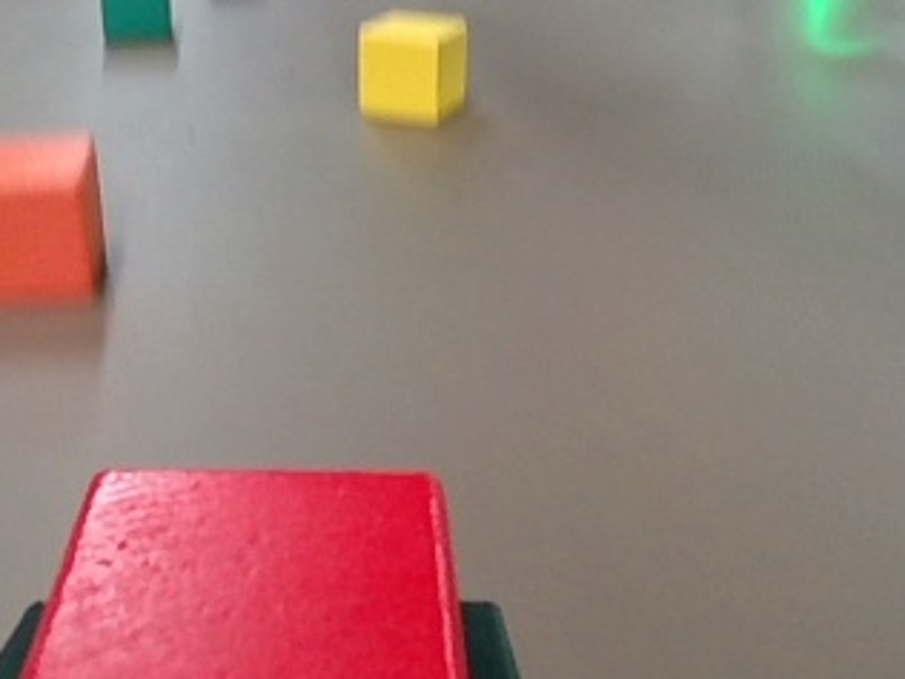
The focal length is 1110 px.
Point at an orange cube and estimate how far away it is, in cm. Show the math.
Position in the image: (24, 193)
Edges: (20, 139), (32, 302)
Apparent size = sqrt((32 - 20)**2 + (302 - 139)**2) = 163 px
True size ~ 6.5 cm
Depth = focal length * true size / apparent size = 1110 * 6.5 / 163 = 44.3 cm
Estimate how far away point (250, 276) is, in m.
0.44
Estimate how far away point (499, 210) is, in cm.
50.7
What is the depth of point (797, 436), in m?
0.33
